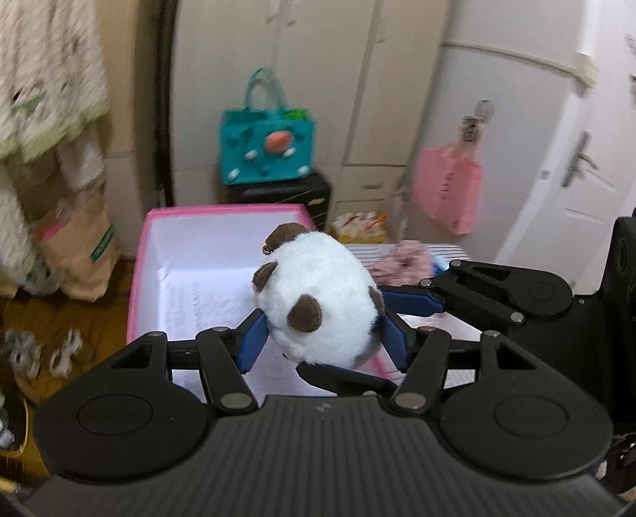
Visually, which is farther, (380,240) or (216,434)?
(380,240)

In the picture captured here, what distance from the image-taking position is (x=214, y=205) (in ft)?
3.693

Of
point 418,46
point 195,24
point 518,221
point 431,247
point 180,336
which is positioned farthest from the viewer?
point 418,46

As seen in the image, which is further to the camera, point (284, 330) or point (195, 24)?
point (195, 24)

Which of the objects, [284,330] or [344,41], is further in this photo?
[344,41]

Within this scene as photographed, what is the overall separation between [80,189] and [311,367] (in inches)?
45.62

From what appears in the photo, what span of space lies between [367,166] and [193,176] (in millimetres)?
745

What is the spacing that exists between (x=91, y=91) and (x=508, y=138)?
4.533ft

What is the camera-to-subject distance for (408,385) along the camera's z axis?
0.066m

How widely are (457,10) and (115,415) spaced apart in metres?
1.498

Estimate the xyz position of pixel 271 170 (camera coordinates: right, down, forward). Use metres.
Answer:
(-0.159, -0.241, 0.926)

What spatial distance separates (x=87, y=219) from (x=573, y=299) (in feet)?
3.862

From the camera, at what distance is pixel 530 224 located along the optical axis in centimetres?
85.2

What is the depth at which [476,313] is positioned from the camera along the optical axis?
0.147 meters

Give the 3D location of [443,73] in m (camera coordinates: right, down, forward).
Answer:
(0.540, -0.760, 1.078)

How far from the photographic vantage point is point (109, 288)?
1.092m

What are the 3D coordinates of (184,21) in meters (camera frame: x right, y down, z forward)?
(-0.427, -0.700, 0.657)

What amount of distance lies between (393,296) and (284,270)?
73 millimetres

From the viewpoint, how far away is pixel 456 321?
432 millimetres

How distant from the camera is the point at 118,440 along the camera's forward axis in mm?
37

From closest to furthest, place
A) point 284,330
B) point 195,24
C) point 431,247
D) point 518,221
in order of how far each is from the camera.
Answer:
point 284,330 → point 431,247 → point 195,24 → point 518,221

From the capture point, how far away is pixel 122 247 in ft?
3.875

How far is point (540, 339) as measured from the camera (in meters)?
0.110
